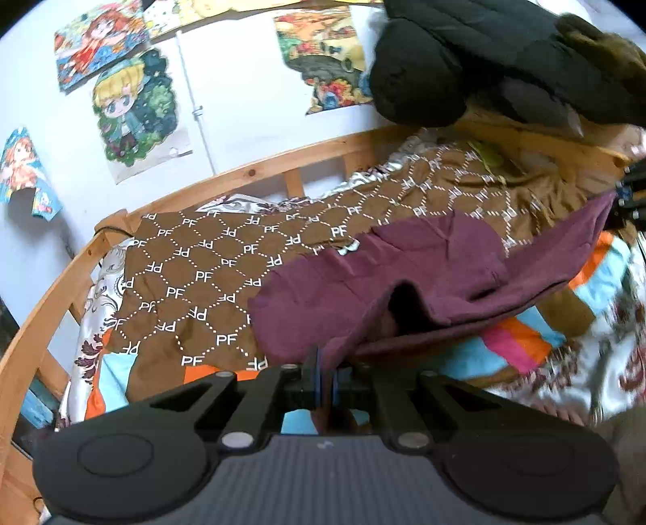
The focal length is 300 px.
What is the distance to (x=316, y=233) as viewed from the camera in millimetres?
656

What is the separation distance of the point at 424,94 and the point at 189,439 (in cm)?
73.7

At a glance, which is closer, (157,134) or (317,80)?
(157,134)

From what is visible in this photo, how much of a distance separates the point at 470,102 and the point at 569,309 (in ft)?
2.01

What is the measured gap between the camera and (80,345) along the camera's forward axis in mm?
370

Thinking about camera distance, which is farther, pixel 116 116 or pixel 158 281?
pixel 116 116

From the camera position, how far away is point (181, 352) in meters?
0.39

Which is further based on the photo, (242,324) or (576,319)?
(242,324)

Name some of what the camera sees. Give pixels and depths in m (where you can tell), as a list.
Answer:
- small maroon garment (363, 283)
- brown patterned blanket (194, 279): 0.535 m
- wooden bed rail (242, 174): 0.770 m

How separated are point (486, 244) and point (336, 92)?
660 millimetres

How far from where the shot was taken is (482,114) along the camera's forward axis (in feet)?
2.15

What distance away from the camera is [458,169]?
659mm

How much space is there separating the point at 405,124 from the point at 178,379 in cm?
73.4

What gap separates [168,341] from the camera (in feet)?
1.25

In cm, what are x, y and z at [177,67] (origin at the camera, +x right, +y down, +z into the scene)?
(-41.6, -59.7, 60.7)

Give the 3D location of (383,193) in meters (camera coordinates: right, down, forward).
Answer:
(0.141, -0.211, 0.702)

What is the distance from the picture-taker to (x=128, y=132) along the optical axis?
637mm

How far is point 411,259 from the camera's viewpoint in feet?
1.74
